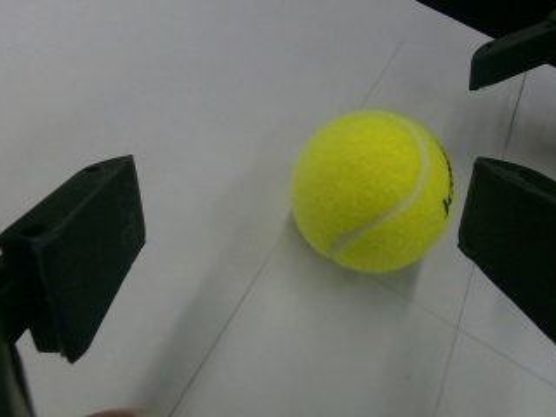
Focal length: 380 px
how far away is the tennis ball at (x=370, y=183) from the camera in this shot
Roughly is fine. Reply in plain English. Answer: The tennis ball at (x=370, y=183) sits 5 inches from the camera.
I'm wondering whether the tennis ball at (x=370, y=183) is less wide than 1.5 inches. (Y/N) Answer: N
